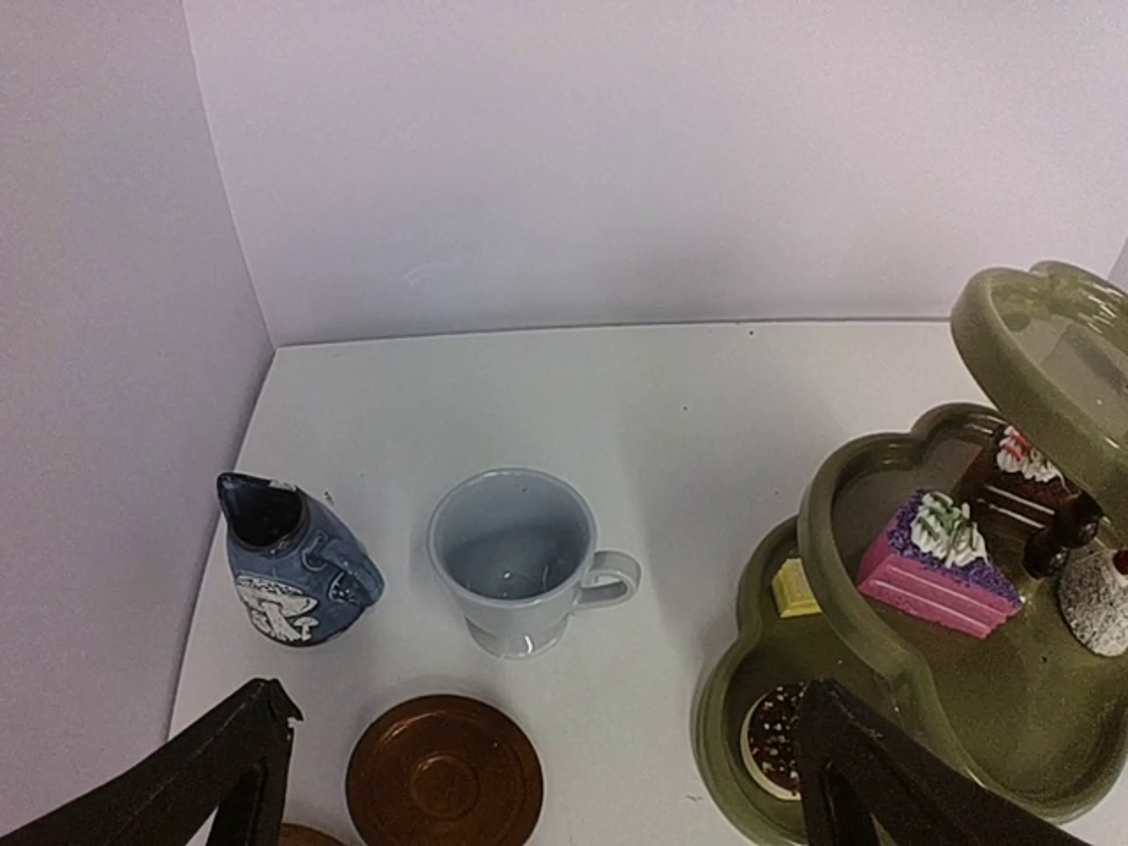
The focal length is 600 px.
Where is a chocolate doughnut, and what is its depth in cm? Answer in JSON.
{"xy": [776, 737], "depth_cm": 27.7}
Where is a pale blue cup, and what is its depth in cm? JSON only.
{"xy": [515, 564], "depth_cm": 36.0}
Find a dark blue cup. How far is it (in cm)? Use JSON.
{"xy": [295, 564], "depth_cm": 31.4}
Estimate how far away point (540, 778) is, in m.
0.288
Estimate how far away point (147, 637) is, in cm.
30.4
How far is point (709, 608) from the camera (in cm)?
37.1
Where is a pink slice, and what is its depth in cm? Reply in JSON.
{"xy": [938, 561], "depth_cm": 19.8}
